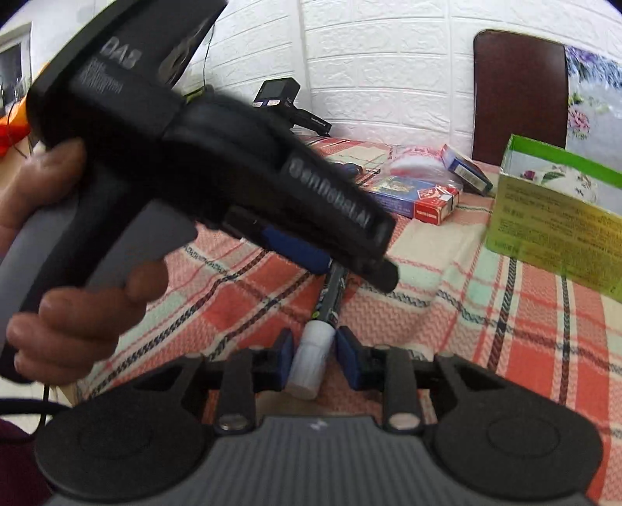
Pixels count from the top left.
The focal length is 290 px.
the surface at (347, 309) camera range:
7 in.
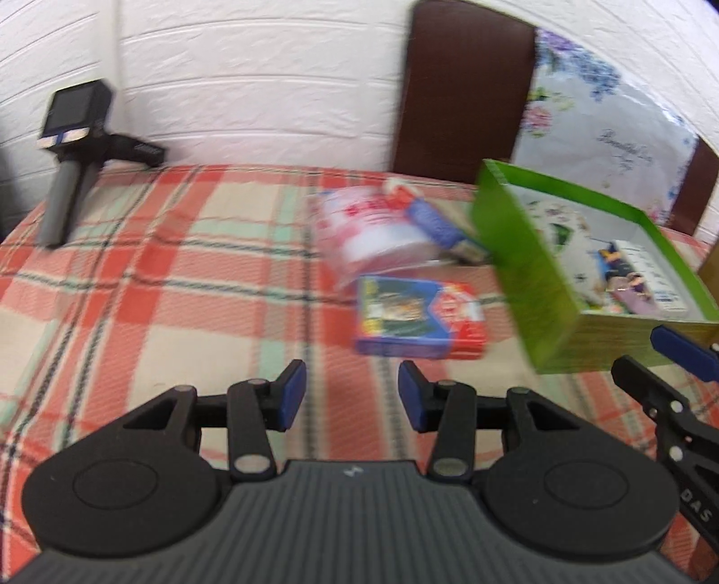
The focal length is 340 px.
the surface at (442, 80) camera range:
13 in.
